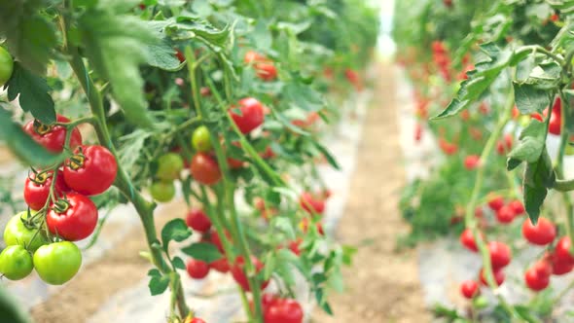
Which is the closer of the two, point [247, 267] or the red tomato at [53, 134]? The red tomato at [53, 134]
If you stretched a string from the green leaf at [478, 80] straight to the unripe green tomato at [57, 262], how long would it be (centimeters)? About 48.6 centimeters
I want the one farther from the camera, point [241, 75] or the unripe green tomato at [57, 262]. Point [241, 75]
